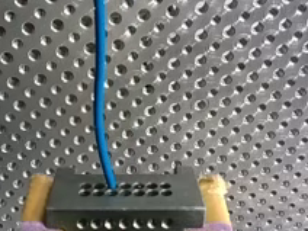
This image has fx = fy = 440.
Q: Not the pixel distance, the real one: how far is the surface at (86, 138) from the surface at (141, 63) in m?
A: 0.081 m
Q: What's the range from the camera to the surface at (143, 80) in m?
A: 0.332 m
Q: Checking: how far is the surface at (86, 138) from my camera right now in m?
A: 0.355 m
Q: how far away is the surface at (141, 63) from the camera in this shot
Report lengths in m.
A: 0.323 m
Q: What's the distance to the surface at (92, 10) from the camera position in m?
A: 0.296 m
